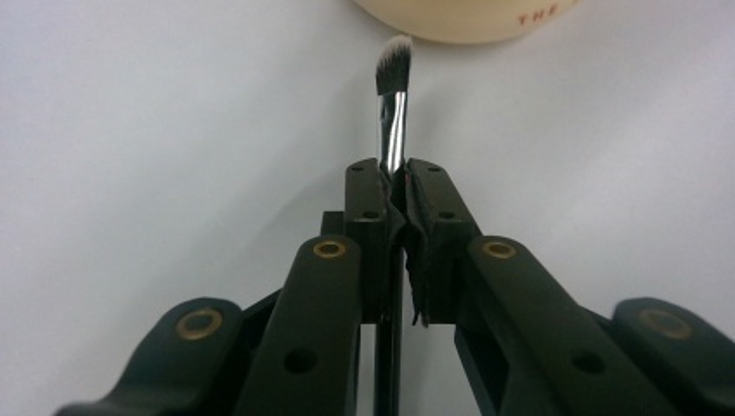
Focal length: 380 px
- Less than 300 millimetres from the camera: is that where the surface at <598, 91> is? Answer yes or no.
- Yes.
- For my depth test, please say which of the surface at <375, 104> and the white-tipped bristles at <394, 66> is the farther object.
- The surface at <375, 104>.
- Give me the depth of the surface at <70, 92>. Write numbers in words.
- One hundred thirty-three millimetres.
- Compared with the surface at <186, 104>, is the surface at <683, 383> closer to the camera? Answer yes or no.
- Yes.
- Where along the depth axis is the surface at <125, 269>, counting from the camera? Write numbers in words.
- One hundred twenty-six millimetres.
